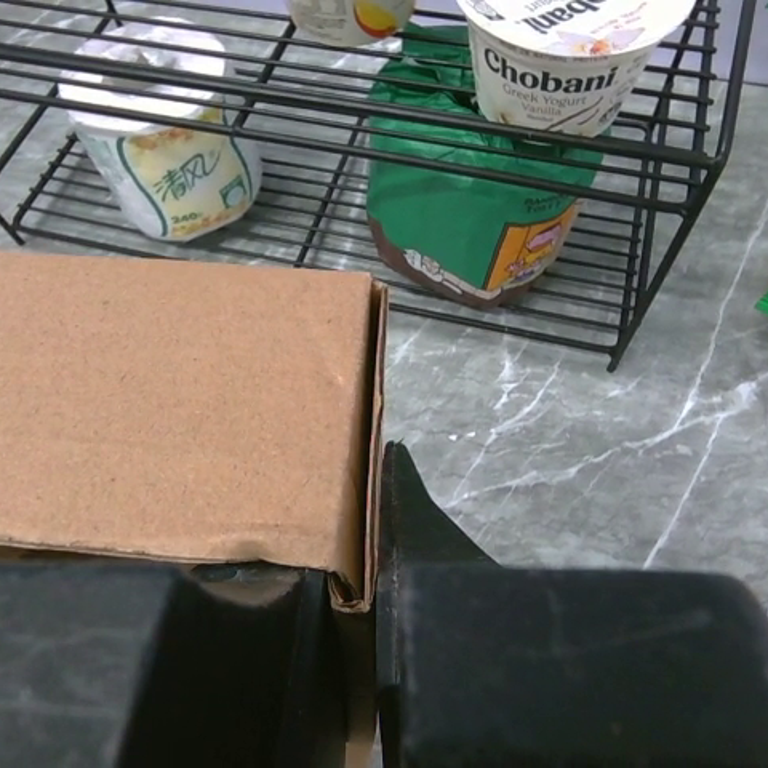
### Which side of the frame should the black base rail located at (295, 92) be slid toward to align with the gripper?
Right.

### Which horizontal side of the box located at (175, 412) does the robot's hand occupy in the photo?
Right.

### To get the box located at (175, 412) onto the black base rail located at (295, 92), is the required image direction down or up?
Up.

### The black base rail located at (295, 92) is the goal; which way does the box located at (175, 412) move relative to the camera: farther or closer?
Farther.

